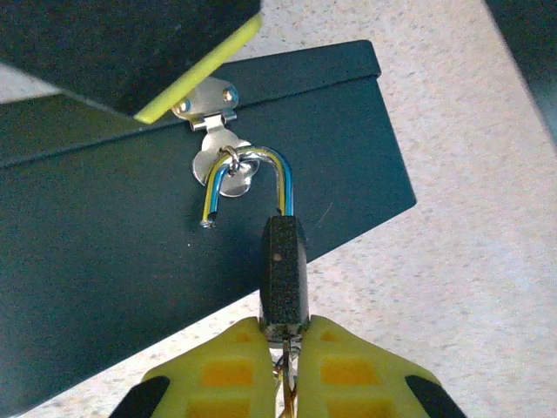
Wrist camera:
**Question:** Guess how far pixel (179, 244) is from the lens. (in cm) No need to be exact. Answer in JSON.
**Answer:** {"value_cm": 10}

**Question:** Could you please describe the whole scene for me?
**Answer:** A dark metal-looking box with a silver latch rests on a pale, speckled surface. A padlock hooked through the latch is in line with the yellow-green gripper fingers at the bottom of the view. Another dark part with a yellow-green edge intrudes at the top left.

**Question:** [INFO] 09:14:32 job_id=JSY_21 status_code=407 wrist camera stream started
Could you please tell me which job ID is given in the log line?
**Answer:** The job ID is JSY_21.

**Question:** nearer the camera? the point seen at (130, 252) or pixel (384, 375)
Answer in JSON.
**Answer:** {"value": "pixel (384, 375)"}

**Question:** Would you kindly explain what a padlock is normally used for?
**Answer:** A padlock is normally used to fasten something shut so that it can't be opened without a key or code.

**Question:** Estimate how far from the lens the point seen at (285, 379) is. (in cm) No need to be exact. Answer in JSON.
**Answer:** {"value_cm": 8}

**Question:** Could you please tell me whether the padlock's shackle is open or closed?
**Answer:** The padlock's shackle is open.

